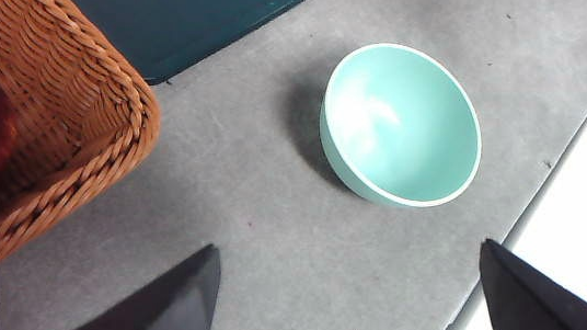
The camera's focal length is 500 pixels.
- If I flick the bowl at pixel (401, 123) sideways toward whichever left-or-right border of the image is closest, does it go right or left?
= right
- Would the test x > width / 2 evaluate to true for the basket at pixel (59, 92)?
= no
